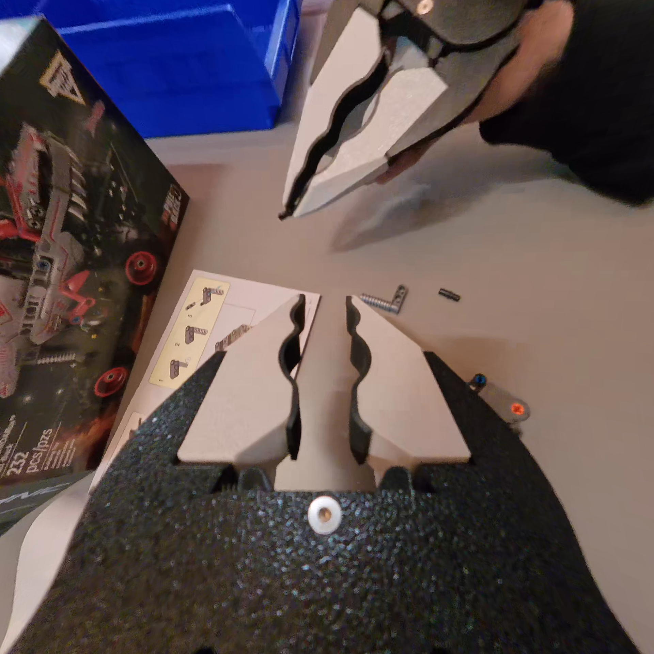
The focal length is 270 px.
> Depth reading at the box seen at [71, 265]?
(A) 182 mm
(B) 317 mm
A
> what depth is the booklet seen at [226, 318] at
(A) 116 mm
(B) 239 mm
(C) 56 mm
B
> Say the depth of the point at [597, 472].
(A) 169 mm
(B) 360 mm
(C) 79 mm
A
